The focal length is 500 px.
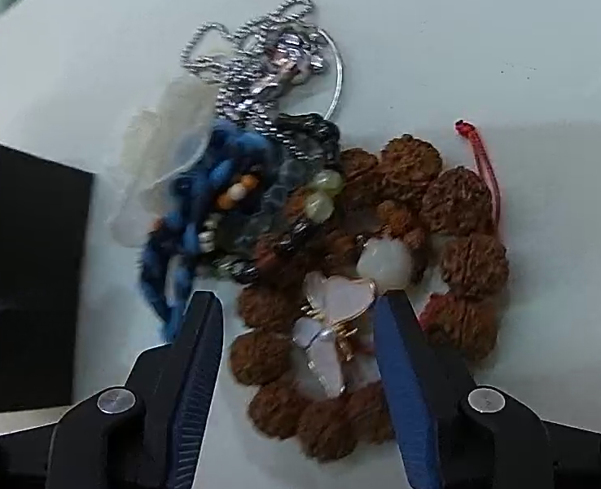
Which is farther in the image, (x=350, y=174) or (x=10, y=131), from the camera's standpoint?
(x=10, y=131)

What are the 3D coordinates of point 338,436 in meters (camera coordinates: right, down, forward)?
(0.011, 0.057, 0.142)

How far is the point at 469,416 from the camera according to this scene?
7.6 cm

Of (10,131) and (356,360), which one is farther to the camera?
(10,131)

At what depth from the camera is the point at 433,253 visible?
0.145 metres

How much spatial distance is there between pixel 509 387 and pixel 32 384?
195mm

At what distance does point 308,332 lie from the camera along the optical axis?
0.163 metres

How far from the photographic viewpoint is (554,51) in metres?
0.133

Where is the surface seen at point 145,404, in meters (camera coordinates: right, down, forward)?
(-0.026, 0.028, 0.080)

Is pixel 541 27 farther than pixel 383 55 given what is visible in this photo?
No

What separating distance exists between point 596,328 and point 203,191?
12.3cm

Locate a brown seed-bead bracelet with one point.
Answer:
[366,287]

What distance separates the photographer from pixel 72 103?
24.7 cm

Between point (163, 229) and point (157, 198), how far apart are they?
0.011 meters

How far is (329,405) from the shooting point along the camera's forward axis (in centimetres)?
14.8

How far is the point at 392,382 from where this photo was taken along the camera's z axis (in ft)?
0.329

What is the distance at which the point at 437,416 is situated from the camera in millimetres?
77

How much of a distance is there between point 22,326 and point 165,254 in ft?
0.184

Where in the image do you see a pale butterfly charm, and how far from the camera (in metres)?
(338,319), 0.151 metres
